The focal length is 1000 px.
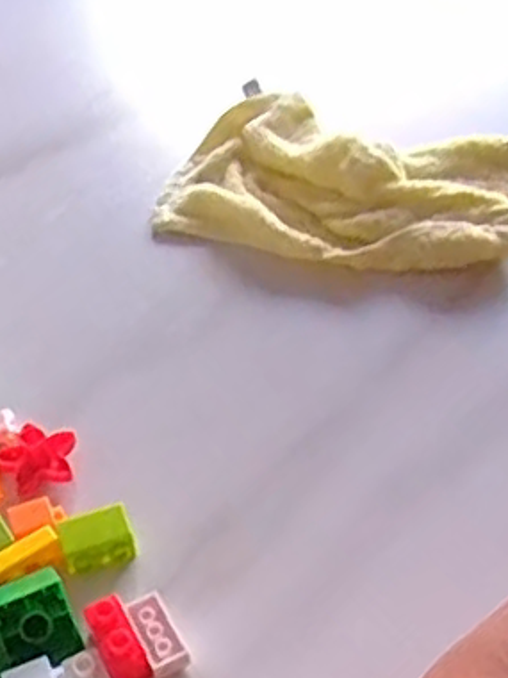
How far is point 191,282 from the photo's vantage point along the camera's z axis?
1.915 ft

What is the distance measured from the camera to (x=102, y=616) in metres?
0.386

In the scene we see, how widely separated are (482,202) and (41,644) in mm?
360

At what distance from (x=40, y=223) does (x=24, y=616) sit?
11.97 inches

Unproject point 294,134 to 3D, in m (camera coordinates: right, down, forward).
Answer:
(0.026, -0.135, 0.676)

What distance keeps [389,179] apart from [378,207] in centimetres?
1.7

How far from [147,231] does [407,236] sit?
0.155m

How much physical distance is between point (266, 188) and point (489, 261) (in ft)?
0.474

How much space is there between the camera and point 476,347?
0.529 meters

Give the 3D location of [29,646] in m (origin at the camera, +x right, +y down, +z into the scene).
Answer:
(-0.091, 0.125, 0.392)

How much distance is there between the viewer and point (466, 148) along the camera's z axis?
0.652 meters

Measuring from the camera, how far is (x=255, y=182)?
0.626 meters

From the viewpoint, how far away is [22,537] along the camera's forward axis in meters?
0.430

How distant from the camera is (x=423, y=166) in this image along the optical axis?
649mm

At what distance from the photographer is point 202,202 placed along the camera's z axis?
2.002 ft

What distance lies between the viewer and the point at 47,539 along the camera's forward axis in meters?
0.426

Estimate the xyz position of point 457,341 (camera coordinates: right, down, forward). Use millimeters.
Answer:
(104, 2, 528)
